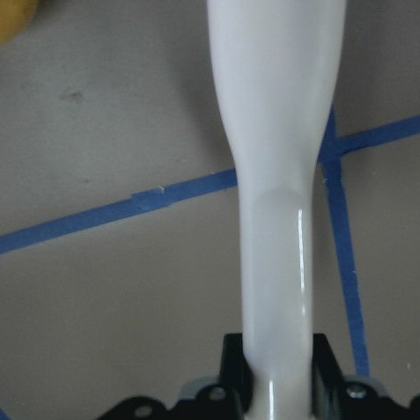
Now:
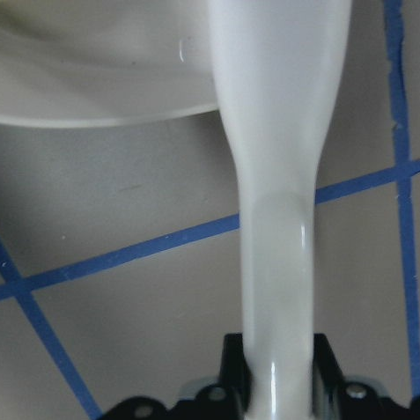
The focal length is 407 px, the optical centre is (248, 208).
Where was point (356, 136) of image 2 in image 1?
hidden
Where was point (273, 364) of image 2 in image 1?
moved
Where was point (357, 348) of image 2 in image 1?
hidden
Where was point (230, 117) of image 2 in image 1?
moved
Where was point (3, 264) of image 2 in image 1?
out of view
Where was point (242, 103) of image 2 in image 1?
moved
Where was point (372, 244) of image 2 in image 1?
hidden
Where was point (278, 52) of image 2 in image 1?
moved
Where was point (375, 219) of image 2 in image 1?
hidden
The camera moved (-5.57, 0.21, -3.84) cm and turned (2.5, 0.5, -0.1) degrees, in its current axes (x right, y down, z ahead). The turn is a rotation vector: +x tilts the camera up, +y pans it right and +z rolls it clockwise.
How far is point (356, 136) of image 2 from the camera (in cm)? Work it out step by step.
Same point in image 1: hidden, so can't triangulate
Depth ≈ 24.0 cm
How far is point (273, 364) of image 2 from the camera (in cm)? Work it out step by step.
Same point in image 1: it moved, so can't triangulate
Depth ≈ 12.1 cm
